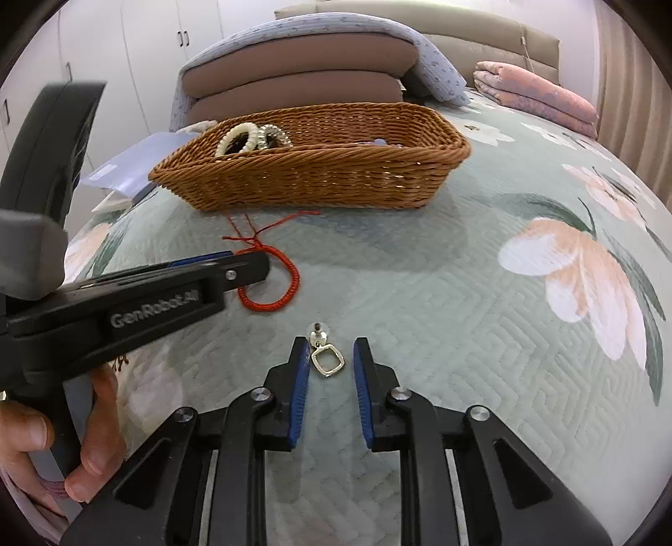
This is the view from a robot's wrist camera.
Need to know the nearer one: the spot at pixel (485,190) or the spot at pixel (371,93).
spot at pixel (485,190)
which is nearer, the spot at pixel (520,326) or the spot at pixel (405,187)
spot at pixel (520,326)
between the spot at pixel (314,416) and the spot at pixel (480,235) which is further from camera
spot at pixel (480,235)
